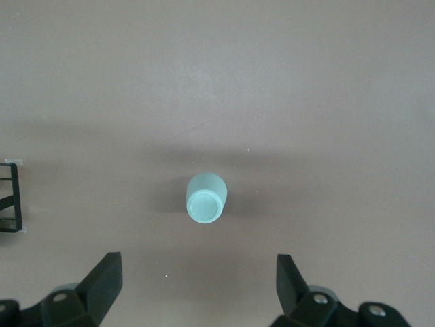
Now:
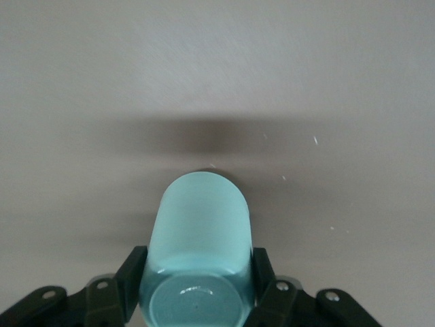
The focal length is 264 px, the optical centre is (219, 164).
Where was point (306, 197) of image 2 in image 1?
[244, 174]
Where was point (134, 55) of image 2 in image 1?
[171, 107]
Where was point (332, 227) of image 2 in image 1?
[256, 189]
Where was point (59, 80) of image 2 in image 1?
[138, 115]
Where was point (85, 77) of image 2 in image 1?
[149, 115]
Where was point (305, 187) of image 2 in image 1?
[244, 169]
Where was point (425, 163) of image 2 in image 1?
[298, 161]
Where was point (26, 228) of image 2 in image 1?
[112, 182]
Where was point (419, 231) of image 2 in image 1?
[298, 194]
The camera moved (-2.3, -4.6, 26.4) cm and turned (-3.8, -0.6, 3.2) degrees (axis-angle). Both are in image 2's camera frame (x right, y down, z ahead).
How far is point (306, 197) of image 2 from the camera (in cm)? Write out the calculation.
Same point in image 1: (244, 174)
Lens distortion: small
Without the rotation = (244, 174) rotated by (3.8, 0.6, -3.2) degrees = (247, 155)
Disparity in x = 247 − 306 = -59 px
Pixels from centre = 247 − 219 = 28 px
Depth = (focal length × move right − pixels from centre × move ahead) ÷ disparity = (264 × (-2.3) − 28 × 26.4) ÷ (-59) = (-607.2 − 739.2) ÷ (-59) = -1346.4 ÷ (-59) = 22.8 cm
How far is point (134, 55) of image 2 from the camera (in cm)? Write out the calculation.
Same point in image 1: (171, 107)
Lens distortion: small
Without the rotation = (171, 107) rotated by (3.8, 0.6, -3.2) degrees = (169, 91)
Disparity in y = 91 − 55 = 36 px
Pixels from centre = 91 − 164 = -73 px
Depth = (focal length × move down − pixels from centre × move ahead) ÷ disparity = (264 × (-4.6) − (-73) × 26.4) ÷ 36 = (-1214.4 − (-1927.2)) ÷ 36 = 712.8 ÷ 36 = 19.8 cm
